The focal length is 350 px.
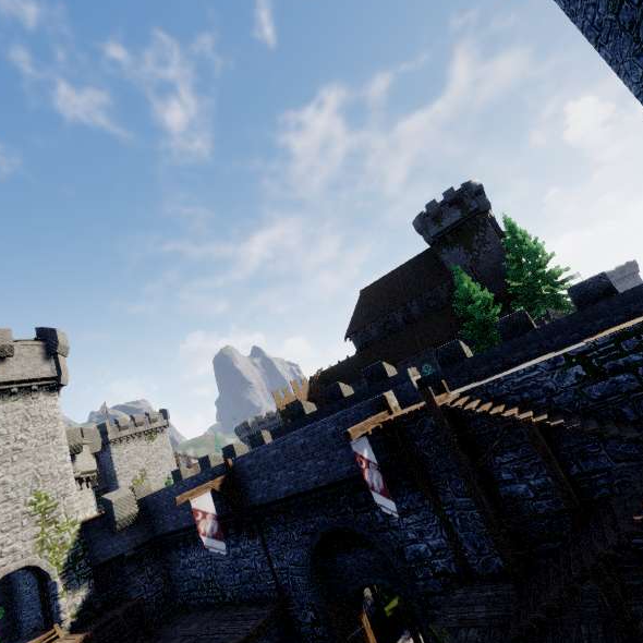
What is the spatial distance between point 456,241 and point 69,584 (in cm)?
4273

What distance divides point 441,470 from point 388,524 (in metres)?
3.46

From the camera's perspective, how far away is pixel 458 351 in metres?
16.4

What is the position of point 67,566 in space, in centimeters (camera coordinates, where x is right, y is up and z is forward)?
(-1435, -1381, 1963)

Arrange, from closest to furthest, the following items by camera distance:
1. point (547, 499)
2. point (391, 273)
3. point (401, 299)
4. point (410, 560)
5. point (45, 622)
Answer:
point (547, 499)
point (410, 560)
point (45, 622)
point (401, 299)
point (391, 273)

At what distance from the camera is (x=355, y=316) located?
4718 cm

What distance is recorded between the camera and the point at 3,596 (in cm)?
2242

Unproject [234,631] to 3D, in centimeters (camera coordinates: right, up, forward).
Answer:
(-387, -1392, 1563)

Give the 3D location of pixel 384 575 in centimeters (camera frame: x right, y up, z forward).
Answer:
(279, -1119, 1535)

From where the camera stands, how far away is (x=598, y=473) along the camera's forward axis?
34.6 ft

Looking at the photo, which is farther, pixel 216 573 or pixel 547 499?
pixel 216 573

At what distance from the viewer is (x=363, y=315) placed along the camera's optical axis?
4621 centimetres

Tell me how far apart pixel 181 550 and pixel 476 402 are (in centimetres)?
2072

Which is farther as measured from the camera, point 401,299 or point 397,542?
point 401,299

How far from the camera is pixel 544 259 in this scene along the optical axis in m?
30.0

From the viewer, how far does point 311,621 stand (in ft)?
53.4

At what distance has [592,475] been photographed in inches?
418

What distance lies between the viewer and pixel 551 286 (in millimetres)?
29923

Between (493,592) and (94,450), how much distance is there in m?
29.8

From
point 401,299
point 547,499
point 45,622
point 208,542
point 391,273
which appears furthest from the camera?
point 391,273

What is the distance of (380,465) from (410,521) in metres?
2.42

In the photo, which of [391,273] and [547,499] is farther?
[391,273]

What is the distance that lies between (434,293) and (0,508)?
3990 cm
